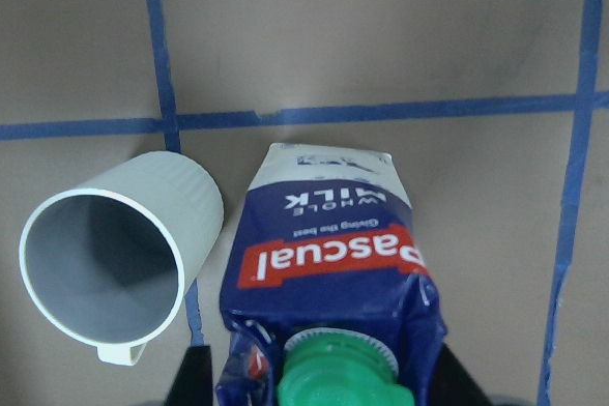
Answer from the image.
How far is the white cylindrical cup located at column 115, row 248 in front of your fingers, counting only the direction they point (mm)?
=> 142mm from the fingertips.
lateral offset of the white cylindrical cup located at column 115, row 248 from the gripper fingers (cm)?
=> Approximately 11.5cm left.
